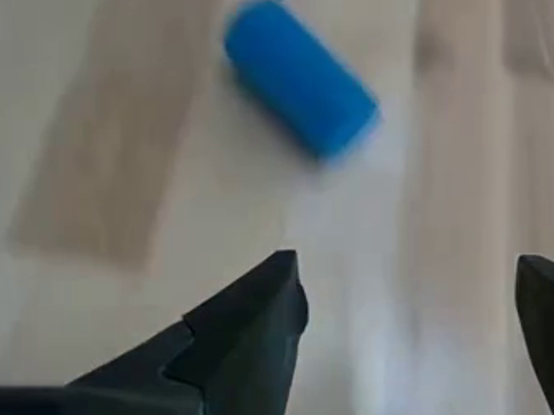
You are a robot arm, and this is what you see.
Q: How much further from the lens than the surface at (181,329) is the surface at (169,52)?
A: 15.2 centimetres
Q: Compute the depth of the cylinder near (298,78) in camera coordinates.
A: 19.5 centimetres
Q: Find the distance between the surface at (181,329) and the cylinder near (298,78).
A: 13.6 centimetres
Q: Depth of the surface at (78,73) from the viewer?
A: 22.2 centimetres
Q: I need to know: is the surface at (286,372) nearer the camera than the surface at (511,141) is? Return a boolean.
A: true
